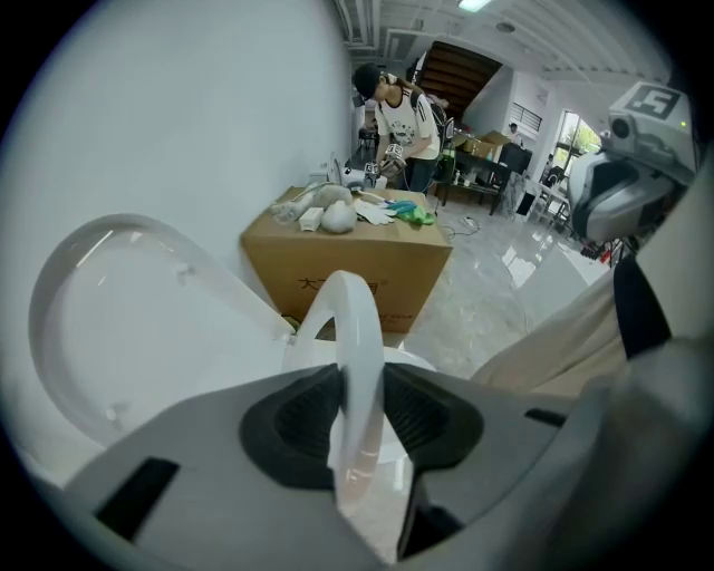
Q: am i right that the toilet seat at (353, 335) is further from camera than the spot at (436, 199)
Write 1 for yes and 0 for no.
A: 0
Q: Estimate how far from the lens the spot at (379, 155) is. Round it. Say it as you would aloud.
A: One hundred seven centimetres
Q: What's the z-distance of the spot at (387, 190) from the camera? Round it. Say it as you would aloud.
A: Eighty-eight centimetres
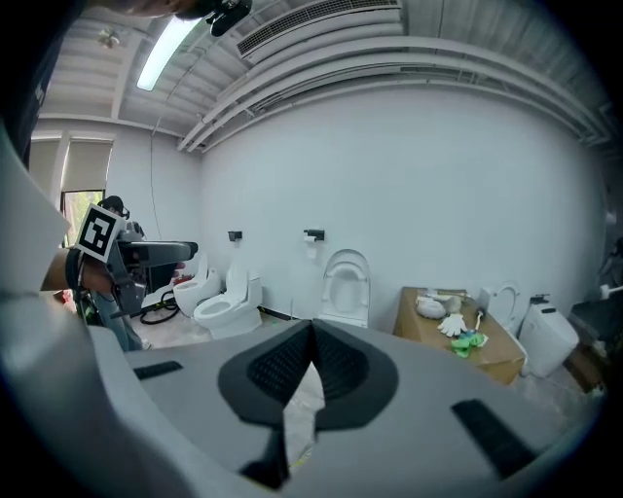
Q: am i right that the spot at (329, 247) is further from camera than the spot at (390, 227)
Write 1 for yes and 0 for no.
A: 1
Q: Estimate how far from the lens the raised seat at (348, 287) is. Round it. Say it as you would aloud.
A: One hundred eight centimetres
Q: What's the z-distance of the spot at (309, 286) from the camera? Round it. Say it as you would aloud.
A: One hundred forty-eight centimetres
